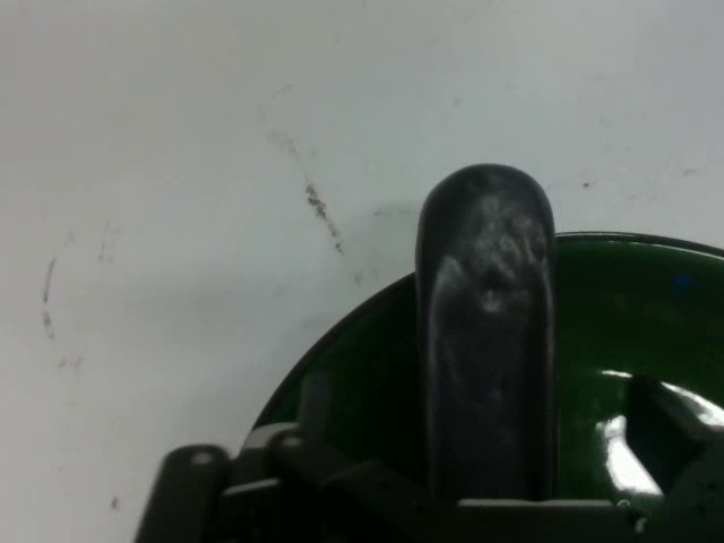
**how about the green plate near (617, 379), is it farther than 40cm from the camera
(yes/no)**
No

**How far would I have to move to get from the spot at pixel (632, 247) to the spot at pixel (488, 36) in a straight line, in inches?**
6.0in

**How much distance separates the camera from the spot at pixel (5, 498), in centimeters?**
23.9cm

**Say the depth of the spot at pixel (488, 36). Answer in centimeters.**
33.2cm

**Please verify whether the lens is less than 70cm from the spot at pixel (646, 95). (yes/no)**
Yes

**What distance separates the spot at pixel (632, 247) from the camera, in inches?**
8.9in

